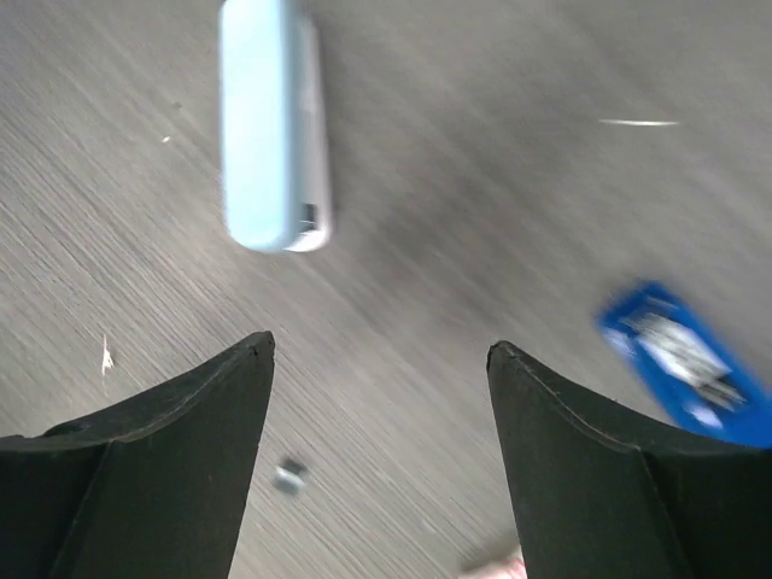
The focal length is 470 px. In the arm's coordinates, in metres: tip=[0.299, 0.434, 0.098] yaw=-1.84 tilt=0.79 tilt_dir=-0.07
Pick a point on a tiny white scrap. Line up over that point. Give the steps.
Tiny white scrap: pixel (105, 352)
Where the gripper would land: (413, 310)
Error right in the image ≈ -0.173 m
Error up in the image ≈ -0.030 m
Image right, in the arm's axes = (cos(yaw), sin(yaw)) = (cos(-1.84), sin(-1.84)) = (-0.266, -0.964)
Image up, in the arm's axes = (-sin(yaw), cos(yaw)) = (0.964, -0.266)
Move = error right × image right + error up × image up = -0.173 × (-0.266, -0.964) + (-0.030) × (0.964, -0.266) = (0.017, 0.175) m
Target = tip + move = (0.299, 0.434) + (0.017, 0.175) = (0.316, 0.609) m
Length of the move = √(0.017² + 0.175²) = 0.176 m
Lined up to begin with (within 0.02 m)? 0.176 ≥ 0.02, so no
